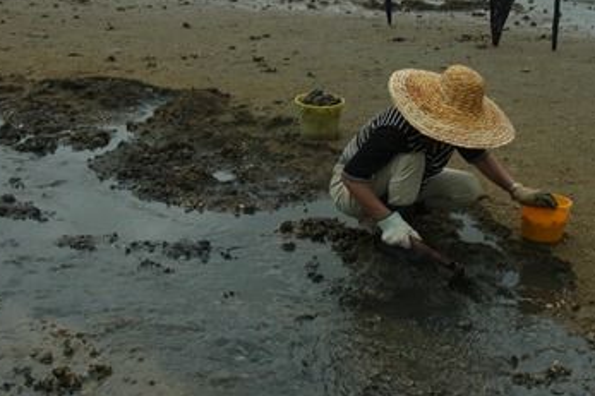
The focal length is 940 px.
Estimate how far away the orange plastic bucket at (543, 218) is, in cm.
507.8
